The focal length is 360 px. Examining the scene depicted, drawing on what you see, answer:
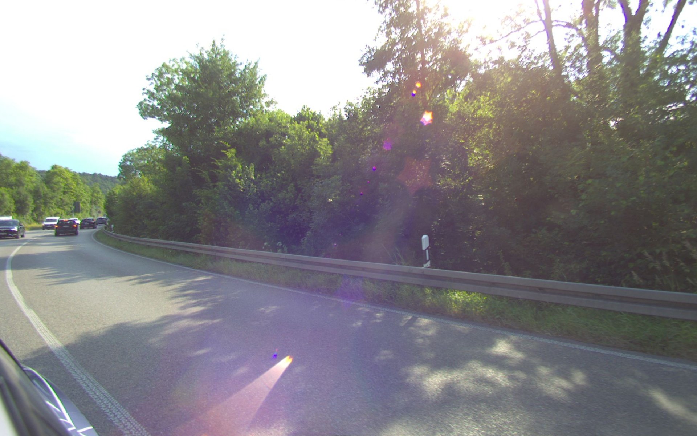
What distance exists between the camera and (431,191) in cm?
974

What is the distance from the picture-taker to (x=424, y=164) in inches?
350

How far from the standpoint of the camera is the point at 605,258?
6736 mm

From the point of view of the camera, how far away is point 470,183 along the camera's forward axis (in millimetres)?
13178

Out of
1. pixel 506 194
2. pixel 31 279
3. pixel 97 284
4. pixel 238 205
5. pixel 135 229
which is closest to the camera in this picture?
pixel 97 284

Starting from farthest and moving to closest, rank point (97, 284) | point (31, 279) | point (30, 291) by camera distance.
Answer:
1. point (31, 279)
2. point (97, 284)
3. point (30, 291)

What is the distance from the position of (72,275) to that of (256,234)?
5756 mm

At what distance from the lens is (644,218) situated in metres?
5.81

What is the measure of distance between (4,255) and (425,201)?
19.9 meters

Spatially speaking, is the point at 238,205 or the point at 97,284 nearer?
the point at 97,284

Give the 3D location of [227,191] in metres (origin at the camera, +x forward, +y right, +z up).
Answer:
(14.58, -4.64, 0.99)

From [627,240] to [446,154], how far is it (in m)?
3.97

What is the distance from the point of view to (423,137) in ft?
27.8

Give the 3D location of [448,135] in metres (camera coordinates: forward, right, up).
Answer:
(9.49, 2.77, 2.07)

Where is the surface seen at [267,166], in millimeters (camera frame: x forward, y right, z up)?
(18823, -3941, 2516)

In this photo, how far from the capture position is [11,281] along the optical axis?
9.50m

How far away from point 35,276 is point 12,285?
152 cm

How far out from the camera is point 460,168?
1209 centimetres

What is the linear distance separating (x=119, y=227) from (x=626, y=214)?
32.0 m

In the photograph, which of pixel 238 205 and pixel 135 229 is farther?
pixel 135 229

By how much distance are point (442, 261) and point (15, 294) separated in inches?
388

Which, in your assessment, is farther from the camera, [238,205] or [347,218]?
[238,205]

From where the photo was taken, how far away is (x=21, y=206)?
7769cm
